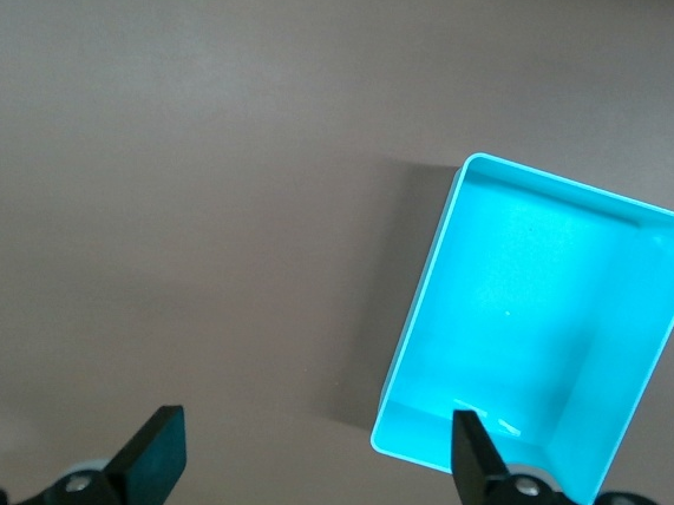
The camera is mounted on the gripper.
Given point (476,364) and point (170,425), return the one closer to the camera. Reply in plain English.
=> In the comparison between point (476,364) and point (170,425), the closer to the camera is point (170,425).
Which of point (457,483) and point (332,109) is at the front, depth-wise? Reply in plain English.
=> Of point (457,483) and point (332,109), nearest the camera position is point (457,483).
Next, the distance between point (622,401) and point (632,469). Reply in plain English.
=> From point (622,401) to point (632,469) it is 0.169 meters.
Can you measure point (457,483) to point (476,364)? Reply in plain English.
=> Taking depth into account, point (457,483) and point (476,364) are 0.436 meters apart.
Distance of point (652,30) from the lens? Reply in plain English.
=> In this image, the depth of point (652,30) is roughly 0.473 meters.
